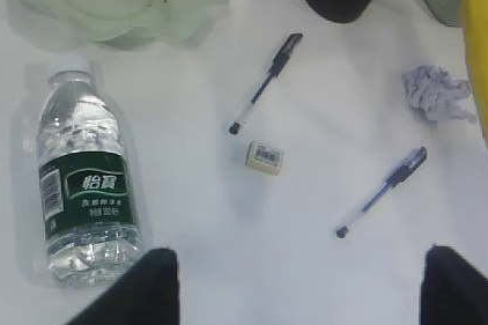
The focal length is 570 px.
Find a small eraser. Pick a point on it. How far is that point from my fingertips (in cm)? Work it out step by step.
Where the fingertips would meet: at (302, 287), depth ≈ 12.0 cm
Small eraser: at (265, 157), depth ≈ 50.8 cm
Forward = object depth - fingertip depth = 50.8 - 12.0 = 38.8 cm
Right of the fingertips ≈ -2.6 cm
Down from the fingertips ≈ -1.4 cm
Total distance = √(forward² + right² + down²) = √(38.8² + (-2.6)² + (-1.4)²) = 38.9 cm
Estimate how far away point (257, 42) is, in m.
0.58
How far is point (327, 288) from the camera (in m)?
0.48
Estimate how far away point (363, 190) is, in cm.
54.9
